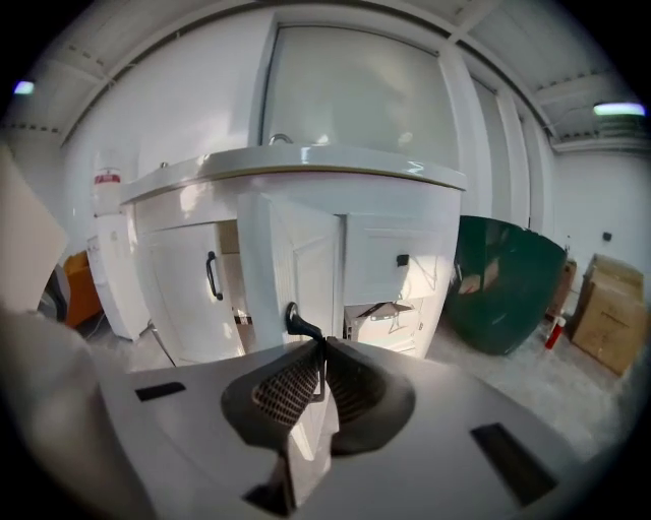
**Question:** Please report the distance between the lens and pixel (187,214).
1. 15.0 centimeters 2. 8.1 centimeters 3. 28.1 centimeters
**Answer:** 3. 28.1 centimeters

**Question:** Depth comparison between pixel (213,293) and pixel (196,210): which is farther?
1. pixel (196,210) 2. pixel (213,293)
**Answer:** 2. pixel (213,293)

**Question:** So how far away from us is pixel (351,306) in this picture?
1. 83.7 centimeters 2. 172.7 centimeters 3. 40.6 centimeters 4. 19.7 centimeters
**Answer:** 3. 40.6 centimeters

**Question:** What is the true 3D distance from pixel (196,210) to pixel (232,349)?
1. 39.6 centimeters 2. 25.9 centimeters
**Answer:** 1. 39.6 centimeters

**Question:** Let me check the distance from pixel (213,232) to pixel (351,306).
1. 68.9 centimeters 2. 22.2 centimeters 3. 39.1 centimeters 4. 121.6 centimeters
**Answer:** 3. 39.1 centimeters

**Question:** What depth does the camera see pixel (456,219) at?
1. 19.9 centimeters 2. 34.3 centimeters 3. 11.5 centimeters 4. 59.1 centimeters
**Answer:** 2. 34.3 centimeters

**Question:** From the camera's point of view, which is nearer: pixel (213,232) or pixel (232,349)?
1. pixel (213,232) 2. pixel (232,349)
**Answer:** 1. pixel (213,232)

